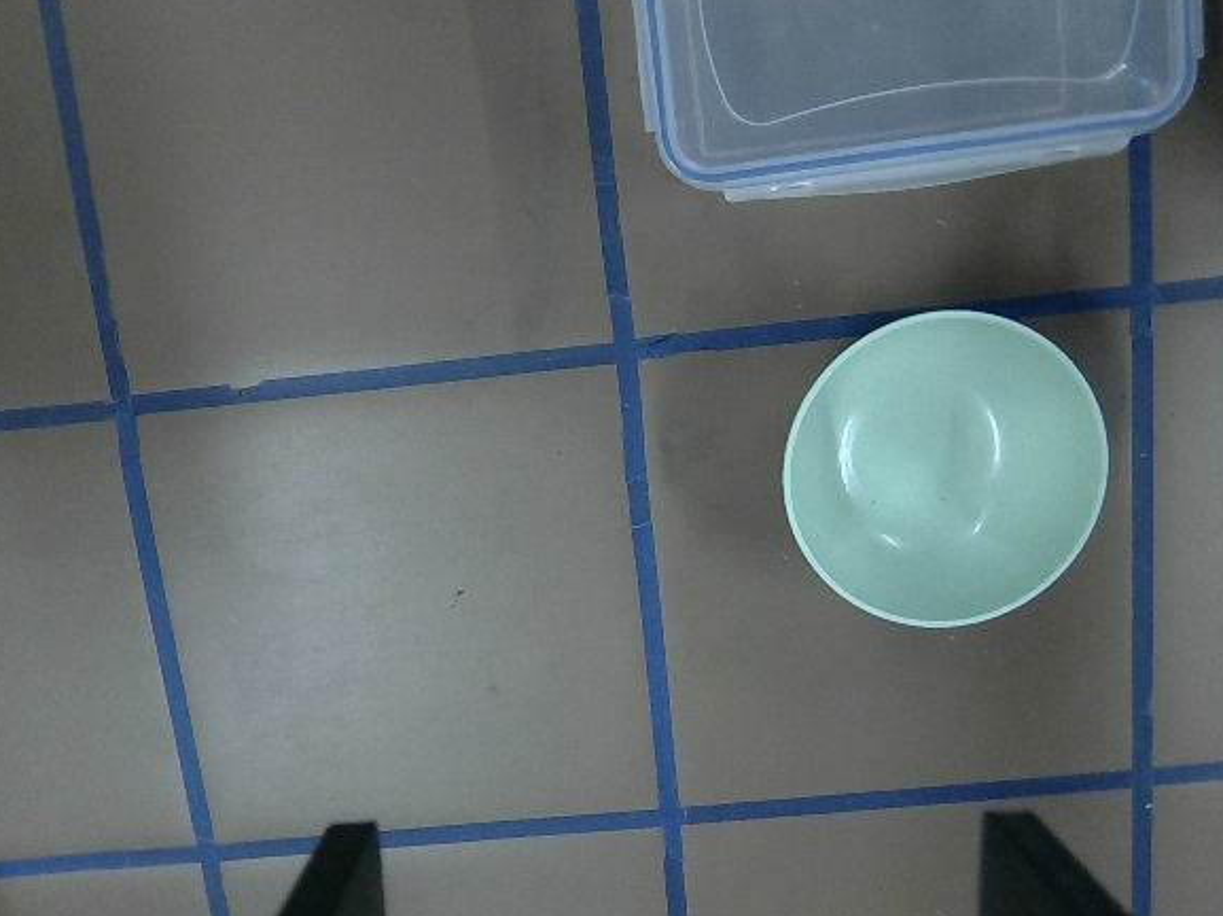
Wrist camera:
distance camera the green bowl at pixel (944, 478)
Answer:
46.5 centimeters
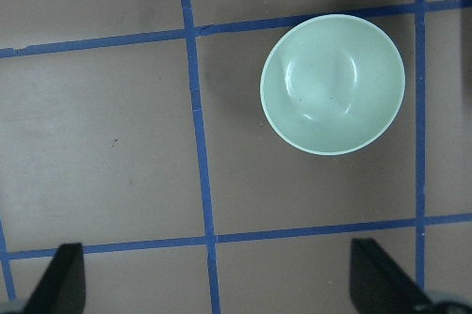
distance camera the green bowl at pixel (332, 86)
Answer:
46.3 centimeters
